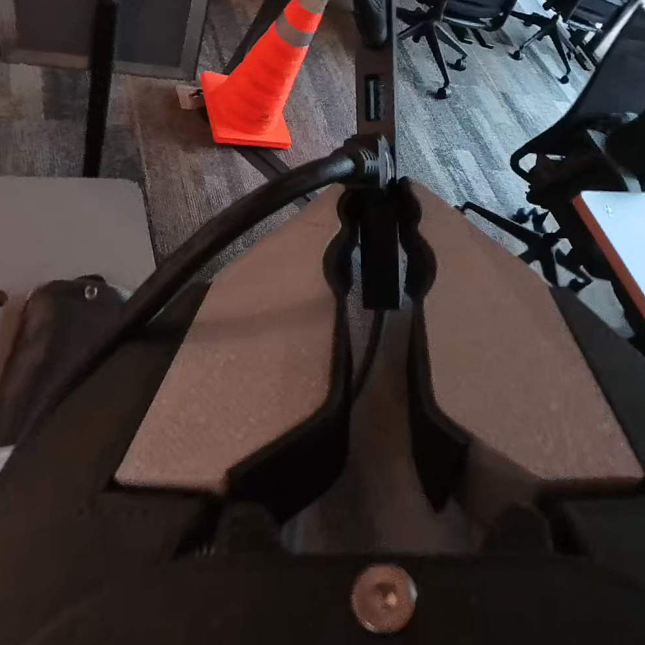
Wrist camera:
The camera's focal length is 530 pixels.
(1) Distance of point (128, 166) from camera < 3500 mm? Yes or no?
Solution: Yes
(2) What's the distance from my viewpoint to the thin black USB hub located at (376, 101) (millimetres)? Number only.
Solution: 123
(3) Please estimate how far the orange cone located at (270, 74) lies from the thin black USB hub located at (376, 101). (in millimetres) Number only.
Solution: 1735
